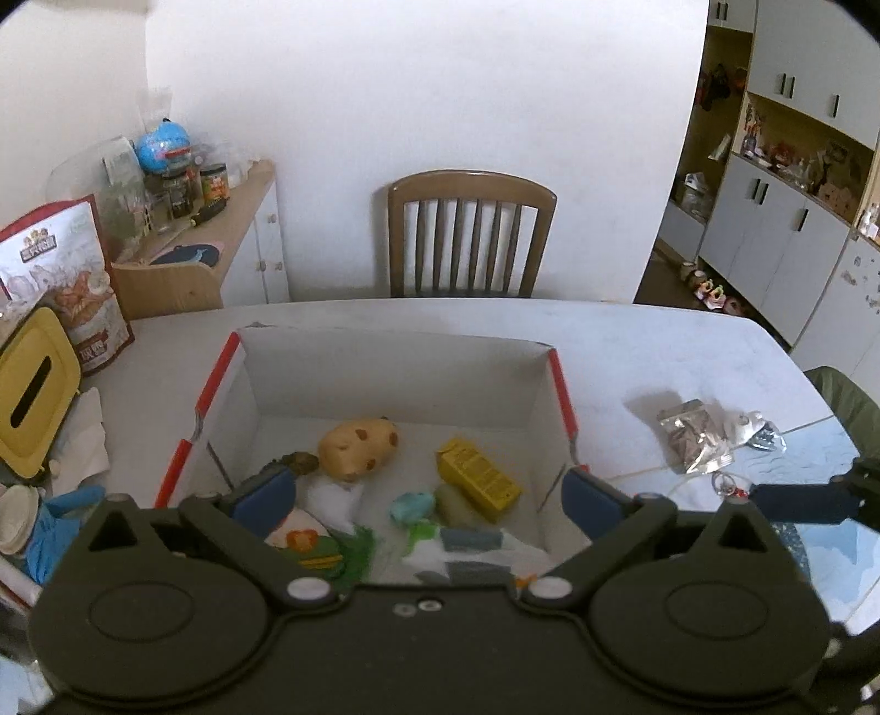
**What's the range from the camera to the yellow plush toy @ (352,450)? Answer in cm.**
~31.8 centimetres

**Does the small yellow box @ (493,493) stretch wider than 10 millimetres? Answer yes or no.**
yes

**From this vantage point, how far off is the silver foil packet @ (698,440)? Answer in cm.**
~36.9 centimetres

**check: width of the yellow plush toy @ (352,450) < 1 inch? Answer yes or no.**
no

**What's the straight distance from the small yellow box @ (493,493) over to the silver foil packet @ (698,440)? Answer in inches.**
~9.5 inches

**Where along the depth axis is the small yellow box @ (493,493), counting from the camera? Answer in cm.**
~31.8 centimetres

